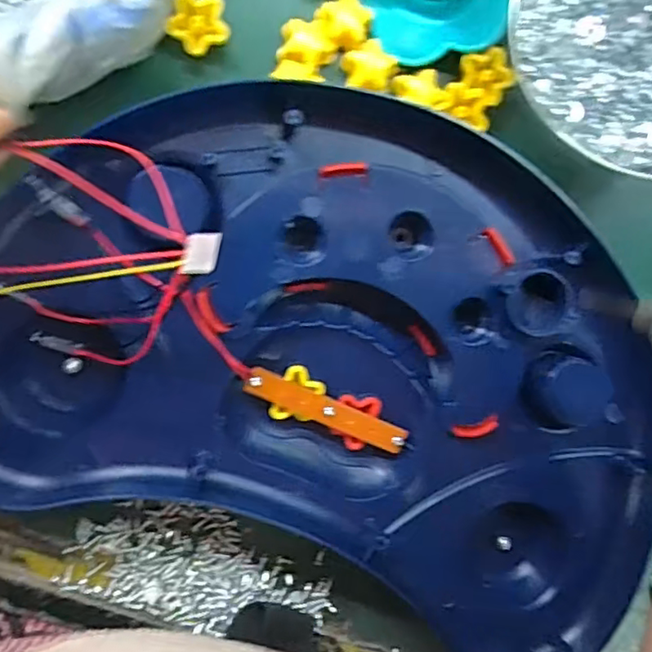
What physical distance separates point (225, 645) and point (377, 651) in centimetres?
10.2

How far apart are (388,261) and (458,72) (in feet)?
0.339

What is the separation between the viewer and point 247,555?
1.035 feet

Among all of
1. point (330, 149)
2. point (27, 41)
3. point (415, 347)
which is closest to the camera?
point (27, 41)

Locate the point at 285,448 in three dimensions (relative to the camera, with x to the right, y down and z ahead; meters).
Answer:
(-0.020, 0.060, 0.290)

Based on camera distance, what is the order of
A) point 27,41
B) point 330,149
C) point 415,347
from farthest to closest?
1. point 415,347
2. point 330,149
3. point 27,41

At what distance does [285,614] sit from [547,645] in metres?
0.134

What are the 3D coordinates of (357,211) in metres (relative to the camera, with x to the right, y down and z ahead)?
(0.014, -0.052, 0.272)

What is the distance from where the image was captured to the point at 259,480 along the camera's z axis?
11.25 inches

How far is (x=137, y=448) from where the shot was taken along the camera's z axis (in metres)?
0.274

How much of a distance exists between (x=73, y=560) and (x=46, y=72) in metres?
0.232

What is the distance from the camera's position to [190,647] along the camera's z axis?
260 mm

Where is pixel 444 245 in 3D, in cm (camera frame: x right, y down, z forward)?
(5.6, -3.8, 28.3)

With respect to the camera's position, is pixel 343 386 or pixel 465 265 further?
pixel 343 386

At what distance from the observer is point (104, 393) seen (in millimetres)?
275

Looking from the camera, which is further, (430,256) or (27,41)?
(430,256)

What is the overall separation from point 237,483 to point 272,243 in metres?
0.114

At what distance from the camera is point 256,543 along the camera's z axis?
1.039 feet

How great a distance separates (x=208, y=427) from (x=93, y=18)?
0.177m

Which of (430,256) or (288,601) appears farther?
(288,601)

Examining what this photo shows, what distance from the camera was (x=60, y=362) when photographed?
0.914 feet

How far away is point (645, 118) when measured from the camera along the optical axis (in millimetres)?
283

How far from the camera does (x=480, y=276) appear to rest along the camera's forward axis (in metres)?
0.285
